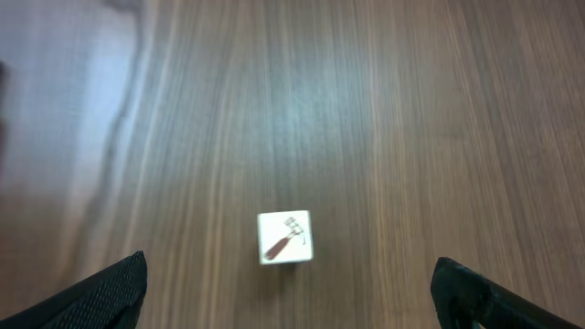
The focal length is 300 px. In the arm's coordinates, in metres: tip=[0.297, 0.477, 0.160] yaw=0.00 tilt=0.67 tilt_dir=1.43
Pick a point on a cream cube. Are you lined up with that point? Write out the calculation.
Cream cube: pixel (285, 240)
Going straight down, the gripper lands at: (273, 254)
Gap right in the picture: about 0.007 m
Gap up in the picture: about 0.008 m
Picture right, in the arm's axes = (cos(yaw), sin(yaw)) = (cos(0.00), sin(0.00)) = (1.000, 0.000)
Picture up, in the arm's axes = (-sin(yaw), cos(yaw)) = (0.000, 1.000)
Move = gap right * picture right + gap up * picture up = 0.007 * (1.000, 0.000) + 0.008 * (0.000, 1.000) = (0.007, 0.008) m
Target = tip + move = (0.297, 0.477) + (0.007, 0.008) = (0.304, 0.485) m
Length of the move = sqrt(0.007^2 + 0.008^2) = 0.011 m
Lined up (within 0.02 m)? 0.011 < 0.02, so yes
